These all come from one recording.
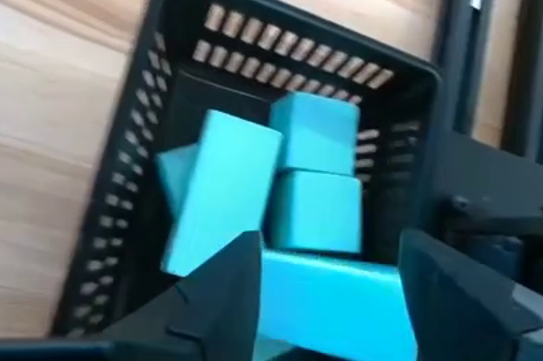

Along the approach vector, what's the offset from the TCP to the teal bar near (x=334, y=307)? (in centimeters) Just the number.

1.8

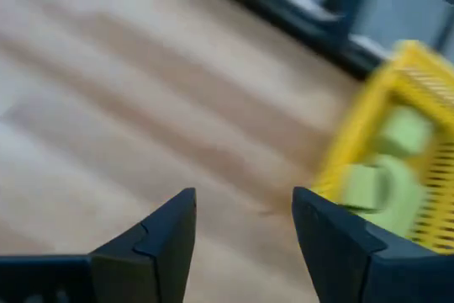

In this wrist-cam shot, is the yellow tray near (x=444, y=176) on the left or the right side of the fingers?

right

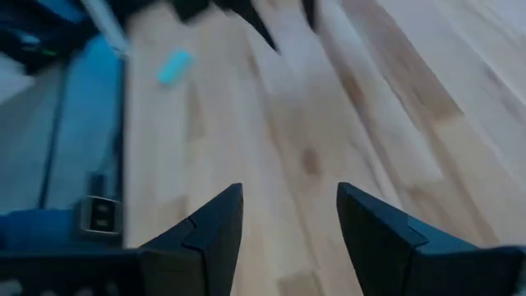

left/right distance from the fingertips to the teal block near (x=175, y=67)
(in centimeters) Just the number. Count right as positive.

-15.6

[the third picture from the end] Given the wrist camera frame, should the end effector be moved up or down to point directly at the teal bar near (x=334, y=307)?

down

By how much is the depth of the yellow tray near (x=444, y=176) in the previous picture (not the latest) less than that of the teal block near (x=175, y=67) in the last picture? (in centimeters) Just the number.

17.9

